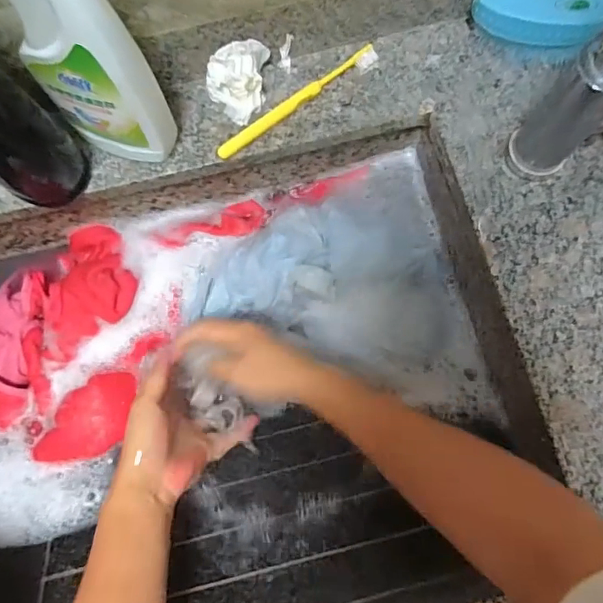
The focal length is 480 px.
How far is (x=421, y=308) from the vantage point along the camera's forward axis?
1.614ft

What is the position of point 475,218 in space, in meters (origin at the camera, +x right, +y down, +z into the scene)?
(0.152, -0.072, 0.418)

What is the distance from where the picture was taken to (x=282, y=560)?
0.41 meters

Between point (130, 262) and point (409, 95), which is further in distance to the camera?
point (130, 262)

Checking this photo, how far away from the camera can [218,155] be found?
16.92 inches

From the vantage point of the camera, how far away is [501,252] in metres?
0.41

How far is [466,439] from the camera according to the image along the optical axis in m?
0.32

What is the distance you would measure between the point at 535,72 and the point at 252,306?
1.147ft

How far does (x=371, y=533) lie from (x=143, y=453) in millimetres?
203

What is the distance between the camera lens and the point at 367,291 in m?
0.49

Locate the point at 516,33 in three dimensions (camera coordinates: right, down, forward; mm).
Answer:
(190, -237, 423)

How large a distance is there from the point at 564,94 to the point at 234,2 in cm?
26.5

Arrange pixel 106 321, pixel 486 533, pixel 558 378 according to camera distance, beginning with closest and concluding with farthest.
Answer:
pixel 486 533 < pixel 558 378 < pixel 106 321

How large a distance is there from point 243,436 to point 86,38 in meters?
0.35

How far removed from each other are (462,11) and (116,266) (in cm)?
42.3

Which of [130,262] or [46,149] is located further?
[130,262]

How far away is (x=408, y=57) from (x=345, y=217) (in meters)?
0.16

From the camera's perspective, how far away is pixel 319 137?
0.44 metres

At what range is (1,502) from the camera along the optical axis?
455 mm

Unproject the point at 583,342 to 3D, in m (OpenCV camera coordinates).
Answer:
(0.232, 0.034, 0.393)

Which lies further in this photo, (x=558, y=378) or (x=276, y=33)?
(x=276, y=33)

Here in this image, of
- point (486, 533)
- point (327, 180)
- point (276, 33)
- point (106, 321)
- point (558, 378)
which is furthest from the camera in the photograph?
point (327, 180)

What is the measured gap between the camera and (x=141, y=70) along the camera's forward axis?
34.7cm
